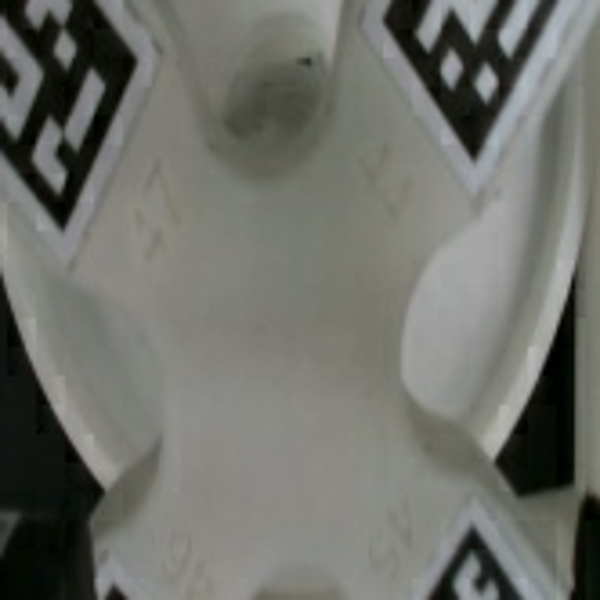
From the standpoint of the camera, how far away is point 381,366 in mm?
98

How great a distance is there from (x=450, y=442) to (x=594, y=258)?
11.9 cm

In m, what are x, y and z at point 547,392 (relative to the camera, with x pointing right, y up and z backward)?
(0.096, -0.020, -0.222)

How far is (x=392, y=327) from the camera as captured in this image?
96mm

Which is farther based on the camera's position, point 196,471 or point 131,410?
point 131,410

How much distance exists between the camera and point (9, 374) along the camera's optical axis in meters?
0.22

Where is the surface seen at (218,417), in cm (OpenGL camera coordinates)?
(-1.4, -1.1, -10.0)

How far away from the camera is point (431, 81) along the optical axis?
0.09 metres

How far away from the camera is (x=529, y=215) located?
0.659ft

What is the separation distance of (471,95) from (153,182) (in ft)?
0.17

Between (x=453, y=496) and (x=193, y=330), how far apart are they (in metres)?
0.05

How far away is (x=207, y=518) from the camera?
10.3cm

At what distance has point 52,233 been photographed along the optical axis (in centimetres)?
9.3

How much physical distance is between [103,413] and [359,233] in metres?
0.15

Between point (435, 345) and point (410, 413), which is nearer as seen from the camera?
point (410, 413)

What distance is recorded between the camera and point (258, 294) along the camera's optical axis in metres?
0.10

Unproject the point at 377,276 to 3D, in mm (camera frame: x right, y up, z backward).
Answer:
(13, 2, -94)

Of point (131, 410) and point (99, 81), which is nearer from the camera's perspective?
point (99, 81)

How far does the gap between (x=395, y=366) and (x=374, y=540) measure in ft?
0.06

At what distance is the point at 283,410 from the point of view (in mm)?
100

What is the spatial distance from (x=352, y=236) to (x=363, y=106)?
12mm
